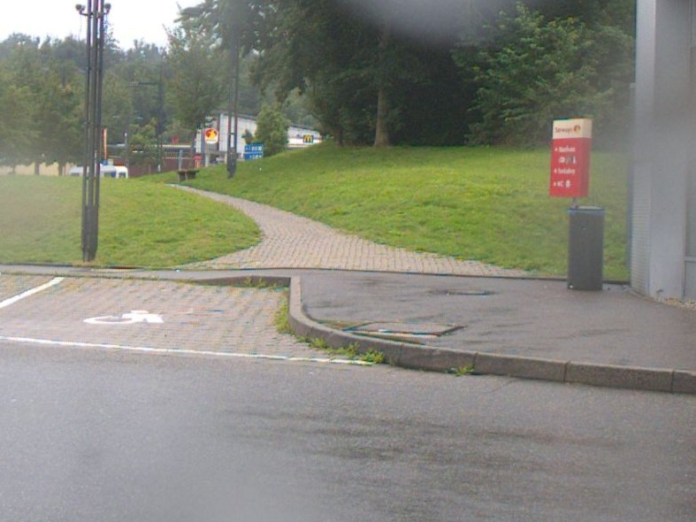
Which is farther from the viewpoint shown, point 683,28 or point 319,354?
point 683,28

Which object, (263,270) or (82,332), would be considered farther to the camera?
(263,270)

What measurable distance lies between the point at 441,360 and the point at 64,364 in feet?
10.2

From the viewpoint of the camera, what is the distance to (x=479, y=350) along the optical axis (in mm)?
11521

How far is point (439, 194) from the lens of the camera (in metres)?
30.2

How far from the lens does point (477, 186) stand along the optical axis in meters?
30.8

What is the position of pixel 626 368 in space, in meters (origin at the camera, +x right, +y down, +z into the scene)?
(2.03, 0.74, 10.78)

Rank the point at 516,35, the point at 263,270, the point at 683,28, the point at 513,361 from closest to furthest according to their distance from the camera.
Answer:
the point at 513,361 → the point at 683,28 → the point at 263,270 → the point at 516,35

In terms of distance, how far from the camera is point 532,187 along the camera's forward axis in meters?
31.1

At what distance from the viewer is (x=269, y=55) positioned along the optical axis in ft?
185

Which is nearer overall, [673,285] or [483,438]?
[483,438]

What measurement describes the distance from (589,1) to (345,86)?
31.4 ft

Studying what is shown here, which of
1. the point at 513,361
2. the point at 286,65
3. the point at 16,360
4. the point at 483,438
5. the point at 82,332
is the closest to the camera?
the point at 483,438

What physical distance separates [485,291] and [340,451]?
9370 millimetres

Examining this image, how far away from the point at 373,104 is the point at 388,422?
37343 mm

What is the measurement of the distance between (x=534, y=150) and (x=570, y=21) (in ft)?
12.6

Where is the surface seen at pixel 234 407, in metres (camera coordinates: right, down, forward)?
(-0.75, 0.93, 9.56)

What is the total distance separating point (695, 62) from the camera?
1724 cm

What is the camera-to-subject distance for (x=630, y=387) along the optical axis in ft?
35.1

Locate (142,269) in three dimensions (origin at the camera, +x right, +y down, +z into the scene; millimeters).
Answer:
(-3152, 126, 21885)

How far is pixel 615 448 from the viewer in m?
8.38

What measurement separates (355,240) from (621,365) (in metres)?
14.4

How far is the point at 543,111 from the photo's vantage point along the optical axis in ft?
134
